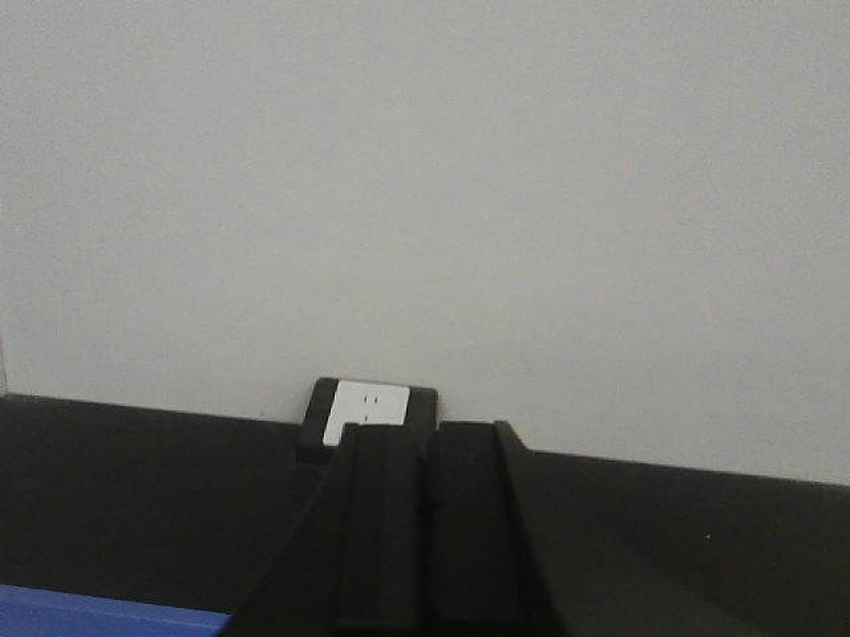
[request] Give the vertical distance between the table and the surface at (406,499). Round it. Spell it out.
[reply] thirty-five centimetres
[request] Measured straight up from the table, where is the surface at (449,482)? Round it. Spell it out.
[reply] thirty-five centimetres
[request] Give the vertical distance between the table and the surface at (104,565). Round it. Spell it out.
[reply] zero centimetres
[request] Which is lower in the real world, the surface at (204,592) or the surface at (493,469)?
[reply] the surface at (204,592)
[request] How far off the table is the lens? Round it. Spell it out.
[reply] forty centimetres
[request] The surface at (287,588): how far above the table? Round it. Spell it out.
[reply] thirty-five centimetres
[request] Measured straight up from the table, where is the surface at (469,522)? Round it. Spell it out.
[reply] thirty-five centimetres
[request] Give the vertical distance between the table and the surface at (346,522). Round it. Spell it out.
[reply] thirty-five centimetres
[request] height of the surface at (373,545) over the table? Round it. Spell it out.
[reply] thirty-five centimetres
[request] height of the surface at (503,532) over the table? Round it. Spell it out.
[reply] thirty-five centimetres
